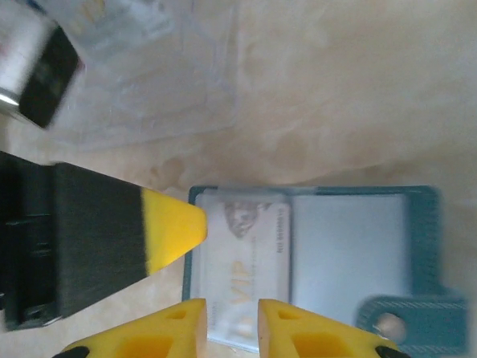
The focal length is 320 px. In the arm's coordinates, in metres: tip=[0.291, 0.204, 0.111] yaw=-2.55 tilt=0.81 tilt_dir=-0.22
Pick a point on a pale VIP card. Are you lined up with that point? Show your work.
Pale VIP card: at (242, 249)
Where the gripper would land if lowered straight down: (329, 278)
Error right in the picture ≈ -0.055 m
Error up in the picture ≈ 0.013 m
Picture right, in the arm's axes = (cos(yaw), sin(yaw)) = (cos(-2.55), sin(-2.55)) = (-0.830, -0.558)
Picture up, in the arm's axes = (-sin(yaw), cos(yaw)) = (0.558, -0.830)
Move = error right × picture right + error up × picture up = -0.055 × (-0.830, -0.558) + 0.013 × (0.558, -0.830) = (0.053, 0.020) m
Target = tip + move = (0.291, 0.204) + (0.053, 0.020) = (0.344, 0.224) m
Length of the move = √(0.053² + 0.020²) = 0.057 m
Lined up (within 0.02 m)? 0.057 ≥ 0.02, so no
